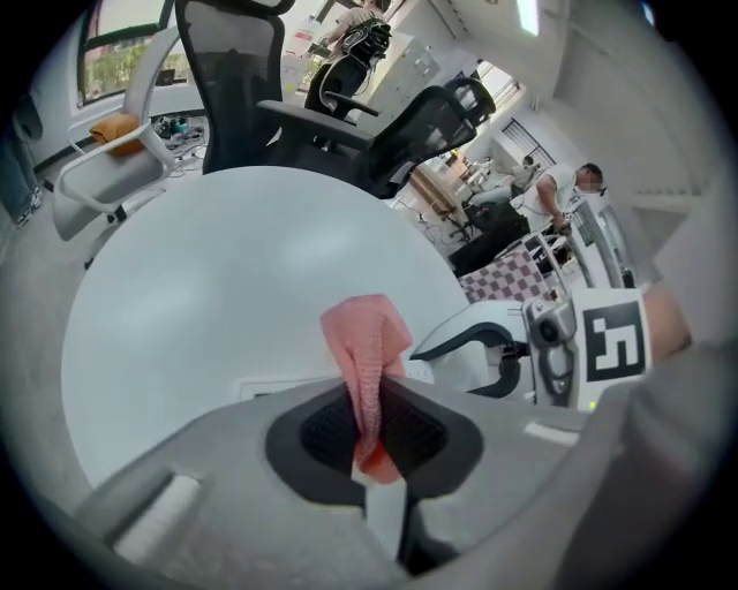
Query: depth of point [383, 262]
Round it.
Result: Maybe 9 inches.
Query: depth of point [266, 195]
Round it.
Result: Maybe 7 inches.
Query: depth of point [348, 415]
Round it.
Result: Maybe 3 inches.
Query: depth of point [269, 310]
Round it.
Result: Maybe 5 inches.
